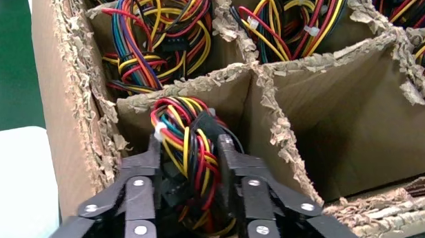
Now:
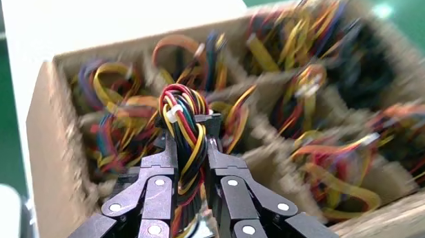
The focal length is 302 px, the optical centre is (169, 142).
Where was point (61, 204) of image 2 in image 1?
[65, 127]
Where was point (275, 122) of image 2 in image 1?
[381, 10]
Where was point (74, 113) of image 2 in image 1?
[80, 1]
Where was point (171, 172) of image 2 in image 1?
on the gripper
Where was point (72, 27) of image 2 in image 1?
out of view
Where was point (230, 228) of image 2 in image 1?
on the gripper
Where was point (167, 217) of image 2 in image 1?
on the gripper
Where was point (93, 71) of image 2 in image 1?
out of view
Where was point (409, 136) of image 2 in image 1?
out of view
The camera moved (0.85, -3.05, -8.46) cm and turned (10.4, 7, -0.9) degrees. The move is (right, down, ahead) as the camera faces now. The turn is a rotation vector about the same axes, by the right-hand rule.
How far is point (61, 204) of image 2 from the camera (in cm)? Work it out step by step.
In image 1: (65, 127)
Lens distortion: small
Without the rotation = (65, 127) rotated by (-10.4, -7, 0.9) degrees = (20, 181)
Shift in x = 20 − 61 = -41 px
Pixels from centre = 20 − 169 = -149 px
Depth = (focal length × move right − pixels from centre × move ahead) / shift = (302 × 0.85 − (-149) × (-8.46)) / (-41) = (256.7 − 1260.54) / (-41) = -1003.84 / (-41) = 24.5 cm
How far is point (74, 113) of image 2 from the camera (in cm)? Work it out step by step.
In image 1: (80, 1)
Lens distortion: small
Without the rotation = (80, 1) rotated by (-10.4, -7, 0.9) degrees = (47, 57)
Shift in y = 57 − 113 = -56 px
Pixels from centre = 57 − 142 = -85 px
Depth = (focal length × move down − pixels from centre × move ahead) / shift = (302 × (-3.05) − (-85) × (-8.46)) / (-56) = (-921.1 − 719.1) / (-56) = -1640.2 / (-56) = 29.3 cm
